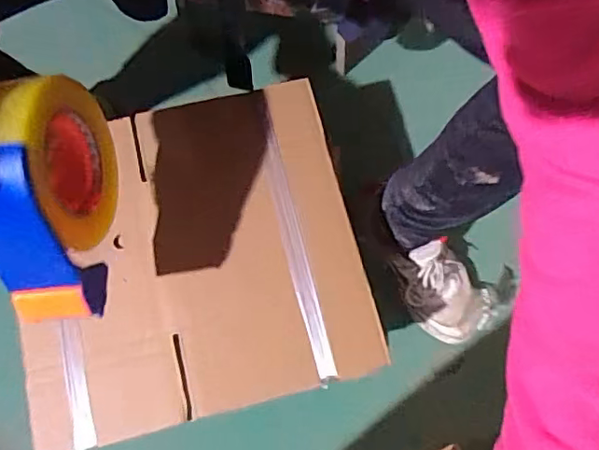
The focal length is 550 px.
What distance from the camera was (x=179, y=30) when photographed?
785mm

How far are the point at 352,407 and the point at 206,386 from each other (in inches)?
10.80

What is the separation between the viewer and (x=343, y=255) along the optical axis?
0.57m

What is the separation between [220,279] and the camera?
21.71 inches

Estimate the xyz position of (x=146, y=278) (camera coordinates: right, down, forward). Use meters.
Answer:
(-0.150, 0.052, 0.550)

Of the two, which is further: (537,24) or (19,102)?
(19,102)

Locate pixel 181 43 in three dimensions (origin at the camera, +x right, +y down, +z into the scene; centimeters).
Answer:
(-17.0, -26.2, 78.6)

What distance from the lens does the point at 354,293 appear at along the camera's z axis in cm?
55.7

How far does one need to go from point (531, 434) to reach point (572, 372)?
47 millimetres

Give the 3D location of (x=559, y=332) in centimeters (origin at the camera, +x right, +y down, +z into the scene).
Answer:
(15.9, 6.5, 34.0)

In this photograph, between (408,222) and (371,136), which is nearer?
(408,222)

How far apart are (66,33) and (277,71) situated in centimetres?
30.1

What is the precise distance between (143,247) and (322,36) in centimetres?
45.5

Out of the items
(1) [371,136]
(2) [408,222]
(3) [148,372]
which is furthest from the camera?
(1) [371,136]

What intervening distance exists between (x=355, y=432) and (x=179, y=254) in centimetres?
34.2

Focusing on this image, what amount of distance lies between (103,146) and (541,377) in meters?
0.37

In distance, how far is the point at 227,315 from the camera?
54.6 centimetres

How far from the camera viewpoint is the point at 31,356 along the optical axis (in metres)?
0.55

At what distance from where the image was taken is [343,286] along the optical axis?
1.834 feet

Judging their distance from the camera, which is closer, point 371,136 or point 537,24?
point 537,24

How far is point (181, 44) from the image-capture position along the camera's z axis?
0.79 m

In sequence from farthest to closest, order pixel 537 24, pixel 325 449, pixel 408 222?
pixel 325 449
pixel 408 222
pixel 537 24

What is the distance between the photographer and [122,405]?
1.760ft
